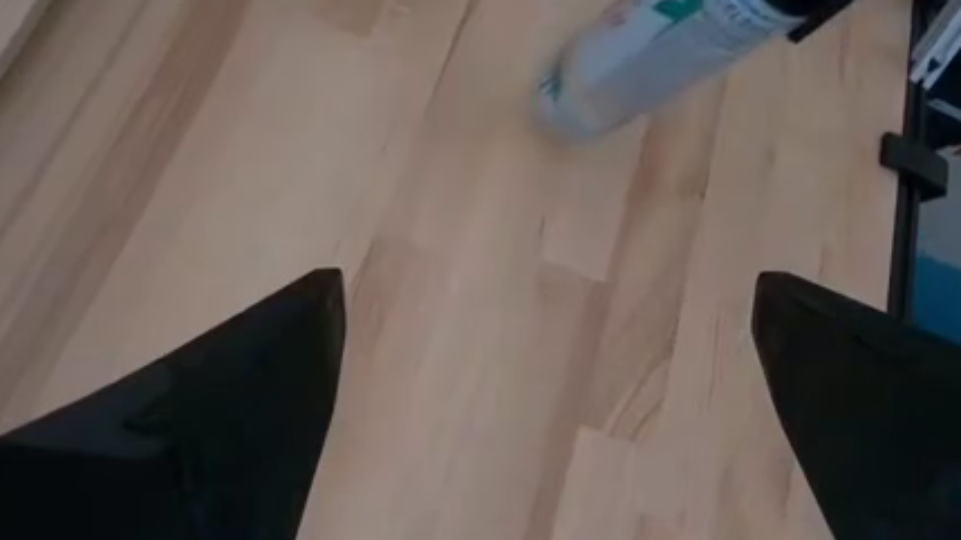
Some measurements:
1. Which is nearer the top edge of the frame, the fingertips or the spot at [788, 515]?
the fingertips
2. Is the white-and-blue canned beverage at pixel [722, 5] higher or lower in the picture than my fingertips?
higher
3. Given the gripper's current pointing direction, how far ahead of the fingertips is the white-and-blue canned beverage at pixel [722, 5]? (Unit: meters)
0.207 m
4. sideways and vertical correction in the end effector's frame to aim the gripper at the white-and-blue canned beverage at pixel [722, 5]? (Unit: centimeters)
8.0 cm to the right, then 2.3 cm up
